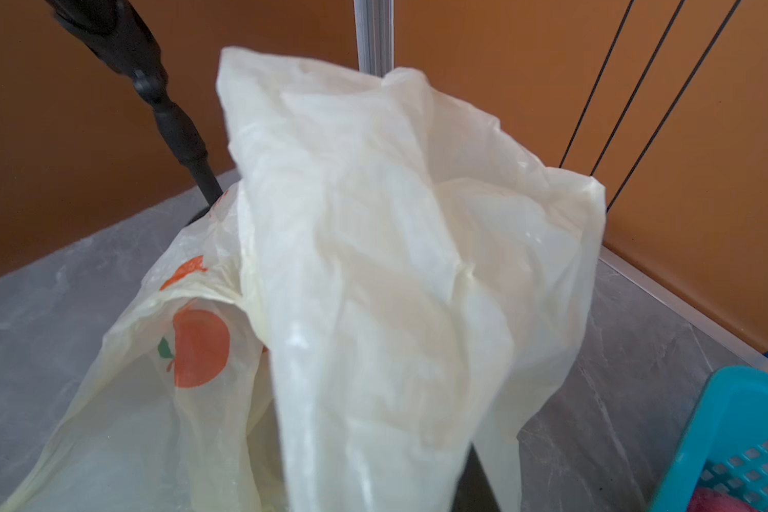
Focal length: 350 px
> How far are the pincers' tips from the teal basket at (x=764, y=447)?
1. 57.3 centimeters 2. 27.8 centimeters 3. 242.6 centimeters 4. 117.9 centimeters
2.
